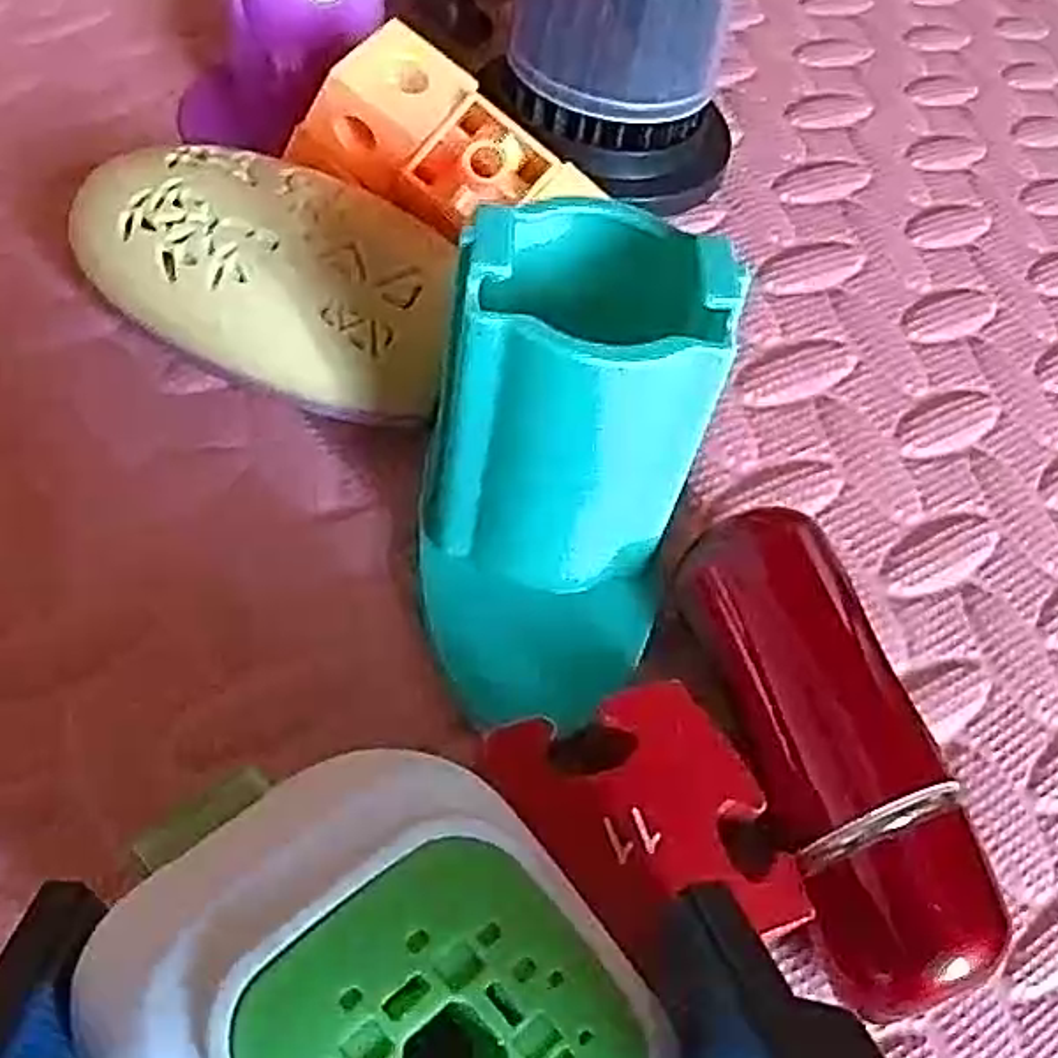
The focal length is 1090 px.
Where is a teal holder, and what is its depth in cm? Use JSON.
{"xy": [596, 387], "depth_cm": 11.9}
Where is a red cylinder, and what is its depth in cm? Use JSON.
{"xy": [841, 752], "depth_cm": 12.8}
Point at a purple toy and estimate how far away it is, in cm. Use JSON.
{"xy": [302, 4], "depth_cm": 18.3}
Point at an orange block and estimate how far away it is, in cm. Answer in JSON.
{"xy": [401, 124], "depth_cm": 16.6}
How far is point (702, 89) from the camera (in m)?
0.19
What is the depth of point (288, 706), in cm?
15.5
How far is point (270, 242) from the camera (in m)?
0.16
